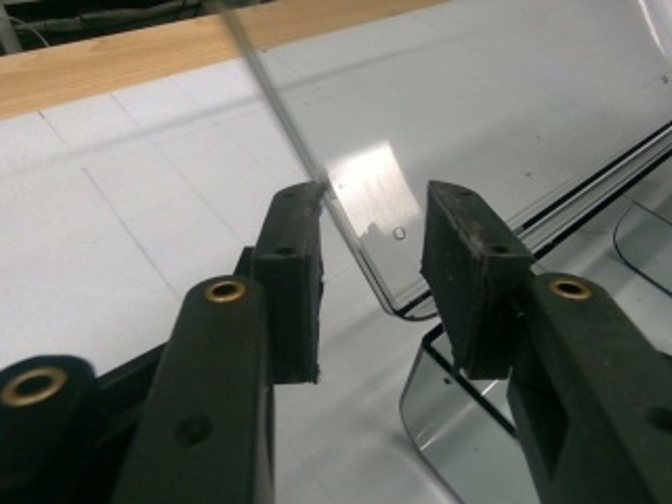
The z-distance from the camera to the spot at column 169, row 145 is 202mm.
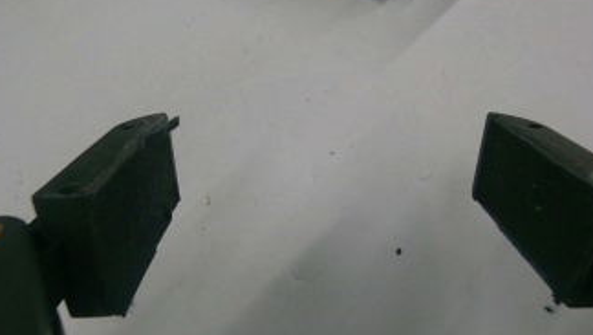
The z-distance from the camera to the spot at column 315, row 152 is 145mm.
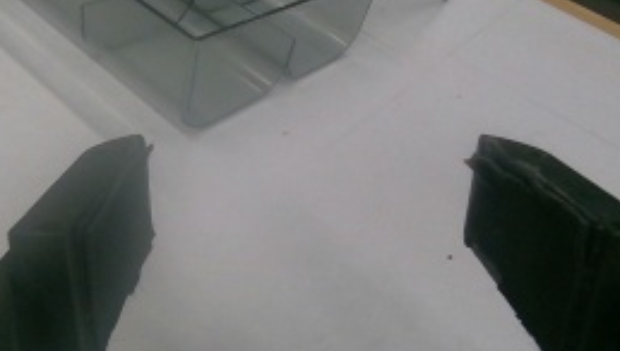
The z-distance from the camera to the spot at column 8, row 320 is 56mm.
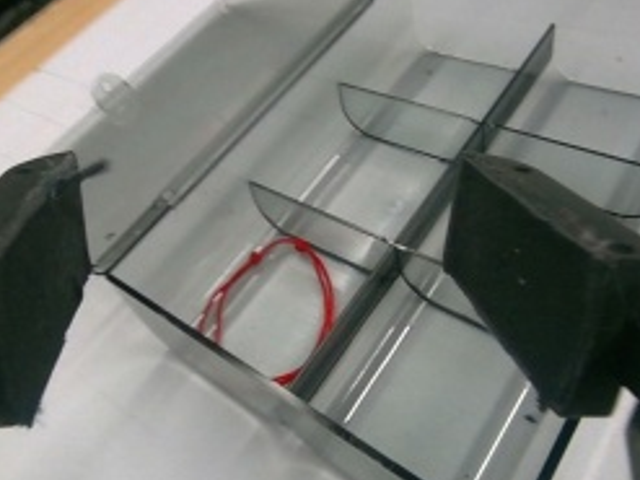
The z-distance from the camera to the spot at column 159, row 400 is 183mm.
